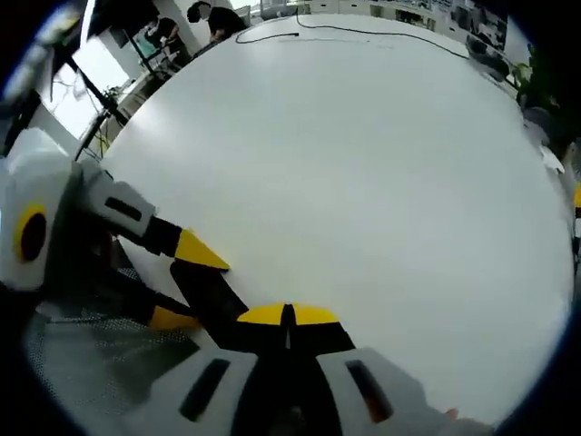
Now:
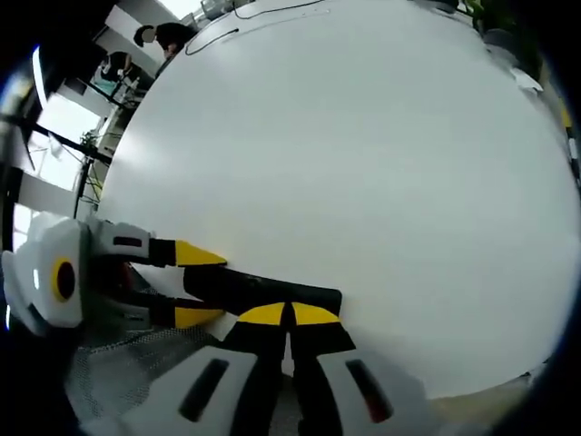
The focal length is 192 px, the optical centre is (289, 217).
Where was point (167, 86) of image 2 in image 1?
[204, 67]
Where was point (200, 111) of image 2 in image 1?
[238, 99]
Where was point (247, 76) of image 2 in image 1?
[298, 80]
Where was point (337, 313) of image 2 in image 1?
hidden
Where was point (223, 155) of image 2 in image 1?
[259, 152]
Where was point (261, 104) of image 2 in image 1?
[312, 111]
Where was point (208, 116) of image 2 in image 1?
[247, 106]
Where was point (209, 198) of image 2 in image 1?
[231, 193]
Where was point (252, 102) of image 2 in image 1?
[302, 106]
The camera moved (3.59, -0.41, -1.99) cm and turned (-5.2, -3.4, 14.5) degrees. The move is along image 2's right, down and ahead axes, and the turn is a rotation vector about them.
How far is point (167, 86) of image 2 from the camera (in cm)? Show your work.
In image 1: (204, 67)
Lens distortion: too large to triangulate
Depth ≈ 38.4 cm
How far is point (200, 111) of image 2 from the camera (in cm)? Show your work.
In image 1: (238, 99)
Lens distortion: too large to triangulate
Depth ≈ 24.5 cm
